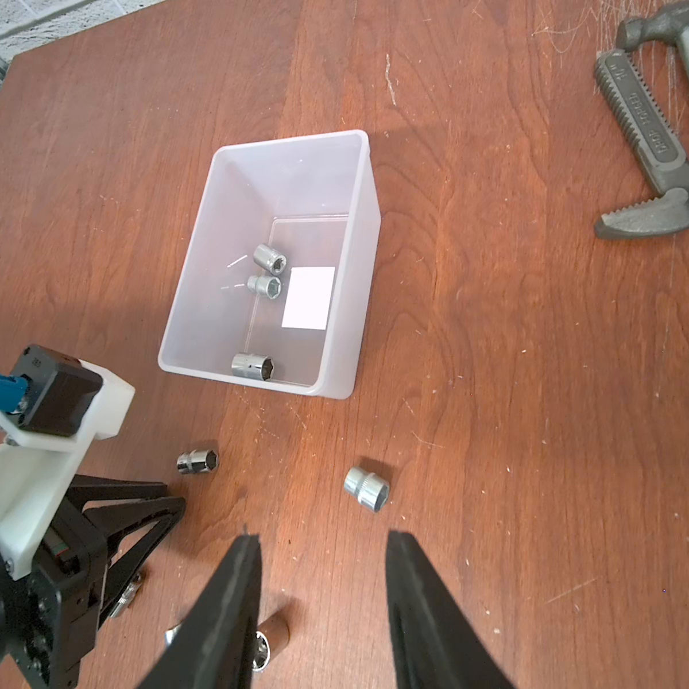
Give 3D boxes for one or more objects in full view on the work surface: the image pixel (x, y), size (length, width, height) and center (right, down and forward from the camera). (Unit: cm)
white plastic bin: [313, 199], [14.5, 11.5, 7.1], [-3.6, -4.2, 25.9] cm

